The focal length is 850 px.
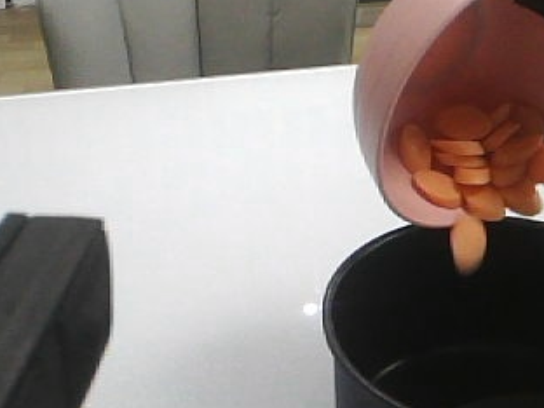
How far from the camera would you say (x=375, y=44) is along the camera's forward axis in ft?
1.104

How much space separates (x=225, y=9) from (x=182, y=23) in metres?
0.076

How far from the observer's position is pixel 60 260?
3.82 inches

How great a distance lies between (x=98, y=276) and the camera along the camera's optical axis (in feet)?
0.343

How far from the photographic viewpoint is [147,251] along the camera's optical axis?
0.646 m

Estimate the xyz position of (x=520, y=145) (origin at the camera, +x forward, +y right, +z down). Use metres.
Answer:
(0.383, 0.113, -0.026)

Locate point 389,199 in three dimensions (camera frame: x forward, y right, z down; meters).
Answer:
(0.362, 0.050, -0.002)

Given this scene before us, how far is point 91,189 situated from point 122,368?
237 mm

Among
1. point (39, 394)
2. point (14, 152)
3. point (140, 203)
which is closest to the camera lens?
point (39, 394)

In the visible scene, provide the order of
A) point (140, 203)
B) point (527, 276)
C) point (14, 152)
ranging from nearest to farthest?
point (527, 276), point (140, 203), point (14, 152)

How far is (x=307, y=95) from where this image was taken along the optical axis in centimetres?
89.7

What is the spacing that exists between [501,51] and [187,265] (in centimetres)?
31.2

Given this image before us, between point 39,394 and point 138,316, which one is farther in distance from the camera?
point 138,316

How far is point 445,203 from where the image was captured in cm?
37.7

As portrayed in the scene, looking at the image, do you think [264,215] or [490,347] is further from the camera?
[264,215]

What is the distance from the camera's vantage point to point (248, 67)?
56.84 inches

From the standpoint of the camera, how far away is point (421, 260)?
1.602 feet

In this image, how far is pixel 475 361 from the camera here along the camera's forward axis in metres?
0.505

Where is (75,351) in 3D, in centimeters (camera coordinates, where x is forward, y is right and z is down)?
(9.8, -2.1, 1.5)

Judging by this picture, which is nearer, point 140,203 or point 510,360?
point 510,360

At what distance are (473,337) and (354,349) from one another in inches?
3.22

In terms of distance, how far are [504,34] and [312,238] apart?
297mm

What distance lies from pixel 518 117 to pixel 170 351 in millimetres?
265
